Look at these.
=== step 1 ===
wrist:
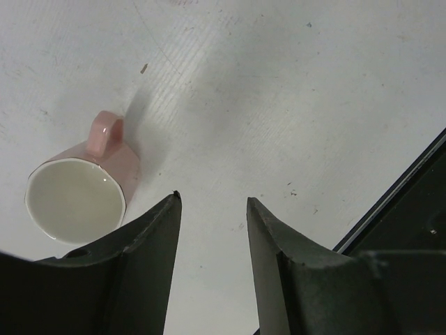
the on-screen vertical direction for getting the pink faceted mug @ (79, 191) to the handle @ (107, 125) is up
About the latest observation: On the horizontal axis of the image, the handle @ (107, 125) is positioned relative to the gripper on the left.
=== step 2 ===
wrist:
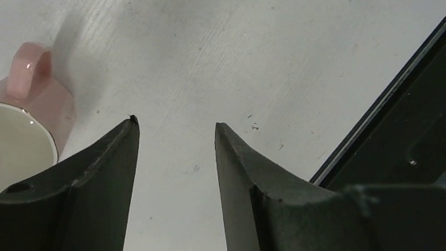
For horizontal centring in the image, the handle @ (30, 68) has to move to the right.
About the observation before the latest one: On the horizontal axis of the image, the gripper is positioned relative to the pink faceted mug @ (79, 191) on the right.
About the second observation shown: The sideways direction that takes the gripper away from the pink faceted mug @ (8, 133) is right.
